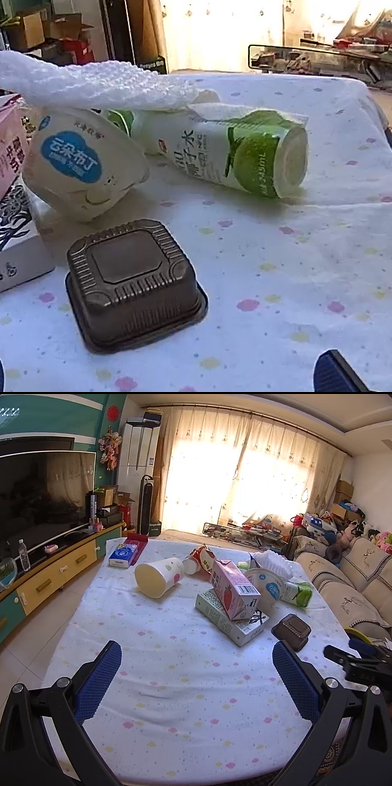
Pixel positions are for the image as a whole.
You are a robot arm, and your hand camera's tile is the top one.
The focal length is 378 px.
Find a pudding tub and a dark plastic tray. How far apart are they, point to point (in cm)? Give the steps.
Pudding tub: pixel (84, 163), depth ≈ 22.4 cm
Dark plastic tray: pixel (131, 281), depth ≈ 18.4 cm
Gap across the image ≈ 7.5 cm
Depth gap = 22.4 − 18.4 = 4.0 cm
Straight-line distance = √(gap across the image² + depth gap²) = √(7.5² + 4.0²) = 8.5 cm
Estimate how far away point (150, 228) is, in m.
0.212
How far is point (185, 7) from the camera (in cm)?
240.1
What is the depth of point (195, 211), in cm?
26.4
